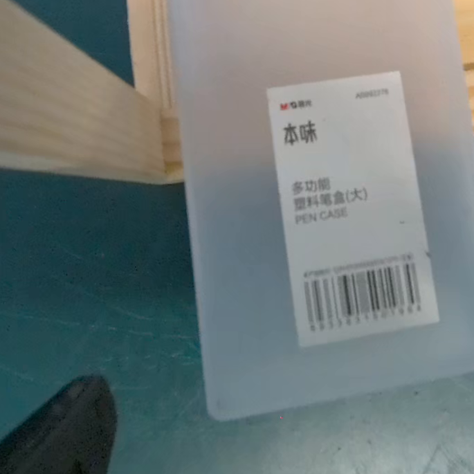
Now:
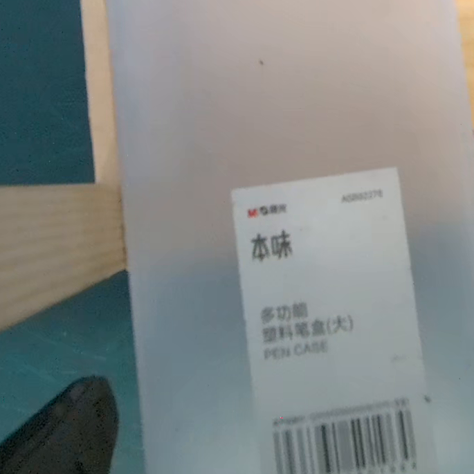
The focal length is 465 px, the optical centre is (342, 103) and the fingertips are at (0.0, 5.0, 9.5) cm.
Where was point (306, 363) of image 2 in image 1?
[329, 226]
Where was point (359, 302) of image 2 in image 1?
[371, 177]
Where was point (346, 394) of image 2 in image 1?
[362, 251]
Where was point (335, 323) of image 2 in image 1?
[353, 194]
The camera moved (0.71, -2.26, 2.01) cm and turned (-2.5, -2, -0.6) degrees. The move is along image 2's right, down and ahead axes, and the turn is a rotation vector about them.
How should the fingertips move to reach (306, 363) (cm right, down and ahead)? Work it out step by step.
Match in image 1: (329, 226)
Lens distortion: small
Corrected for the turn = (329, 226) rotated by (2.5, 2, 0.6) degrees = (344, 204)
Disparity in y = 204 - 363 = -159 px
Pixels from centre = 204 - 103 = 101 px
Depth = (focal length × move down - pixels from centre × move ahead) / disparity = (465 × (-2.26) - 101 × 2.01) / (-159) = (-1050.9 - 203.01) / (-159) = -1253.91 / (-159) = 7.9 cm
Right of the camera ≈ -0.6 cm
Down from the camera ≈ 4.1 cm
From the fingertips = (right, down, depth) - fingertips = (-0.6, 4.1, 7.9) - (0.0, 5.0, 9.5) = (-0.6, -0.9, -1.6) cm
Would closing now pinch that exact spot? maybe
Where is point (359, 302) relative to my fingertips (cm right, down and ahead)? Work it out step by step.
Match in image 1: (371, 177)
Lens distortion: small
Corrected for the turn = (371, 177) rotated by (2.5, 2, 0.6) degrees = (386, 157)
Disparity in y = 157 - 302 = -145 px
Pixels from centre = 157 - 103 = 54 px
Depth = (focal length × move down - pixels from centre × move ahead) / disparity = (465 × (-2.26) - 54 × 2.01) / (-145) = (-1050.9 - 108.54) / (-145) = -1159.44 / (-145) = 8.0 cm
Right of the camera ≈ 0.3 cm
Down from the camera ≈ 3.2 cm
From the fingertips = (right, down, depth) - fingertips = (0.3, 3.2, 8.0) - (0.0, 5.0, 9.5) = (0.3, -1.8, -1.5) cm
Would closing now pinch that exact spot? no
